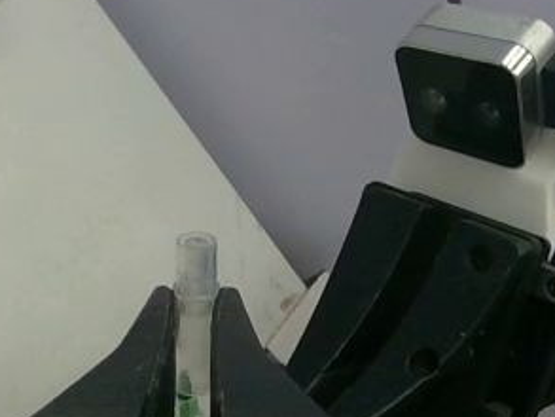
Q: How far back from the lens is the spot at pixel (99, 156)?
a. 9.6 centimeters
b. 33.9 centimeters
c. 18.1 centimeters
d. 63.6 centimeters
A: d
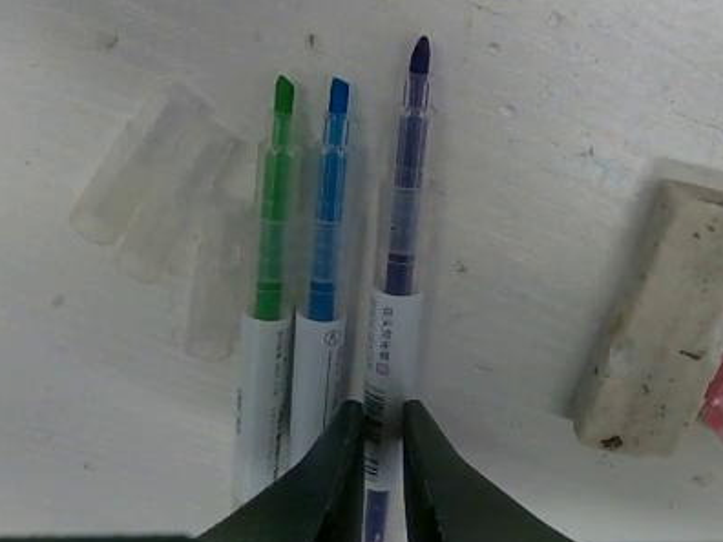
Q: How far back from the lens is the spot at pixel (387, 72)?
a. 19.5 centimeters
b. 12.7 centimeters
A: b
